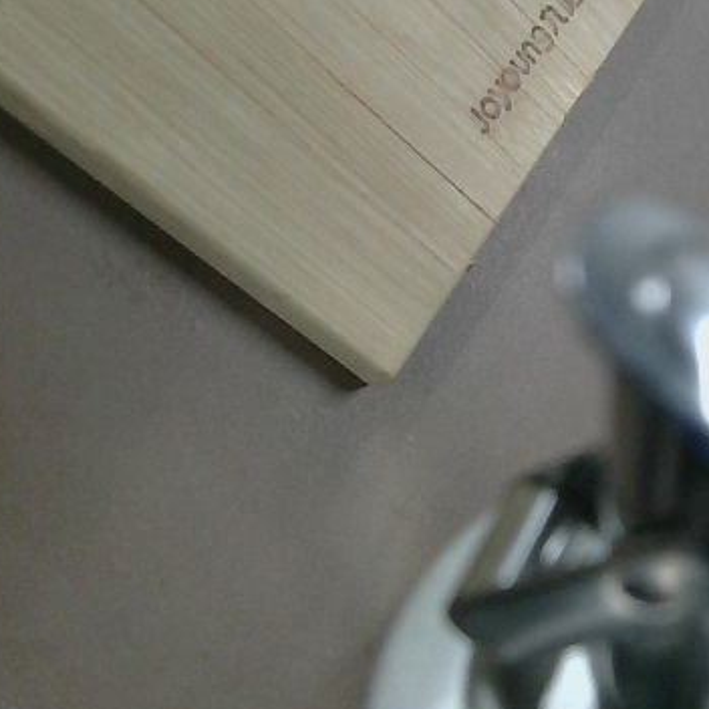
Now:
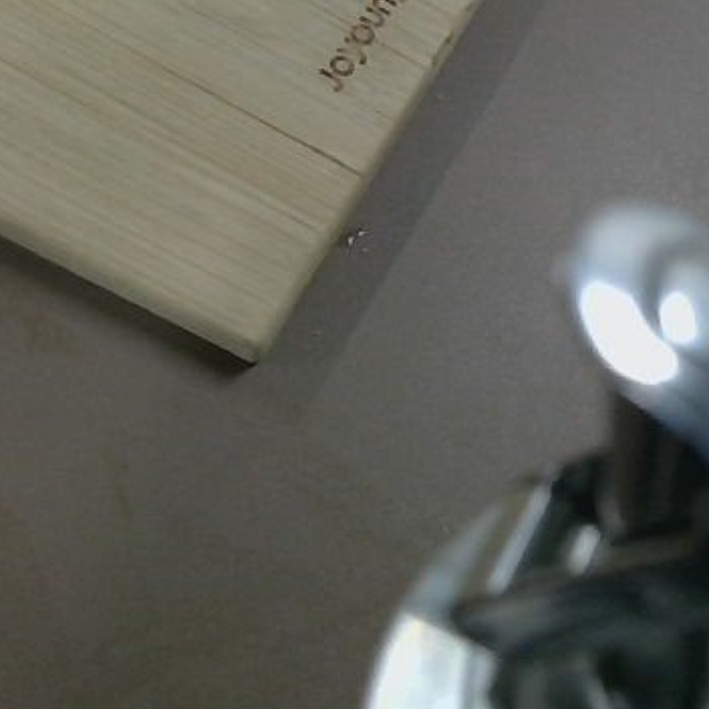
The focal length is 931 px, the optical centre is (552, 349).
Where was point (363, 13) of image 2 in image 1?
[513, 56]
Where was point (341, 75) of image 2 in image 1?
[488, 117]
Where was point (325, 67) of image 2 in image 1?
[475, 106]
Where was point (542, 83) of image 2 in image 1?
[632, 146]
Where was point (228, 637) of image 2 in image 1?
[321, 637]
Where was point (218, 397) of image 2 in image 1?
[333, 410]
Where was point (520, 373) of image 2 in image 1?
[580, 418]
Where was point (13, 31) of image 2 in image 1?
[194, 6]
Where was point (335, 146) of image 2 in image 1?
[475, 188]
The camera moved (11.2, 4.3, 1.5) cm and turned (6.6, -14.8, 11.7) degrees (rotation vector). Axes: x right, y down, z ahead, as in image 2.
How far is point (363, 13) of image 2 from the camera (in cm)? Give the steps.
Same point in image 1: (513, 56)
Lens distortion: small
Corrected for the turn = (513, 56) rotated by (-6.6, 14.8, -11.7) degrees = (705, 156)
Disparity in x = 705 - 363 = 342 px
Pixels from centre = 705 - 552 = 153 px
Depth = (focal length * move right - pixels from centre * move ahead) / disparity = (931 * 11.2 - 153 * 1.5) / 342 = (10427.2 - 229.5) / 342 = 10197.7 / 342 = 29.8 cm
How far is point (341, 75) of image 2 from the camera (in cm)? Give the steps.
Same point in image 1: (488, 117)
Lens distortion: small
Corrected for the turn = (488, 117) rotated by (-6.6, 14.8, -11.7) degrees = (693, 219)
Disparity in x = 693 - 341 = 352 px
Pixels from centre = 693 - 552 = 141 px
Depth = (focal length * move right - pixels from centre * move ahead) / disparity = (931 * 11.2 - 141 * 1.5) / 352 = (10427.2 - 211.5) / 352 = 10215.7 / 352 = 29.0 cm
